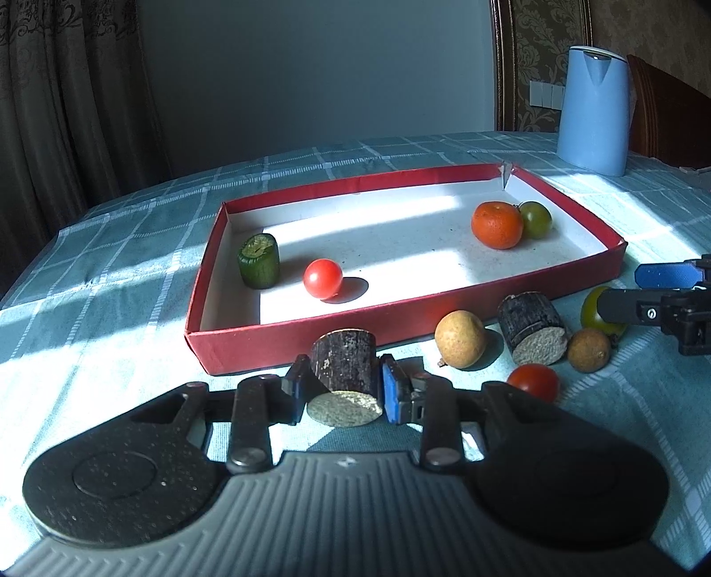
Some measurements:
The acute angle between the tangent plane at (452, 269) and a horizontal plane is 2°.
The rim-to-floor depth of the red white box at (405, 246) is 3 cm.
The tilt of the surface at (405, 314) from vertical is 1°.
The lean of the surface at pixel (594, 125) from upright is 5°.
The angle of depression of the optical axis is 37°.
